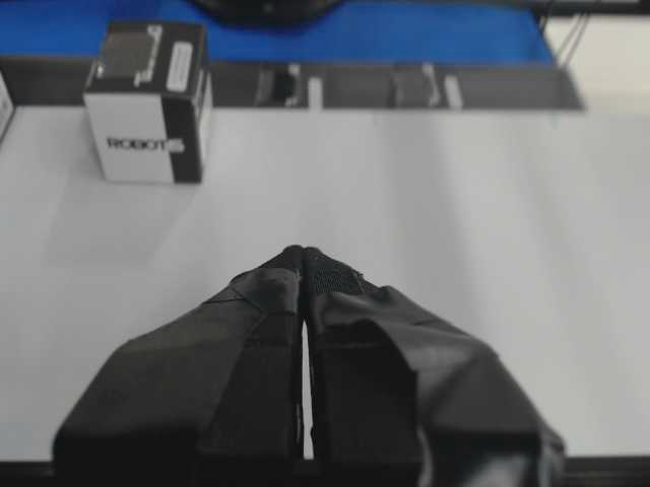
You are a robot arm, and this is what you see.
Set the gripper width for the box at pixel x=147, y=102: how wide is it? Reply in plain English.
The box at pixel x=147, y=102 is approximately 51 mm in width.

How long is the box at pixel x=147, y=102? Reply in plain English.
Based on the photo, the length of the box at pixel x=147, y=102 is estimated at 77 mm.

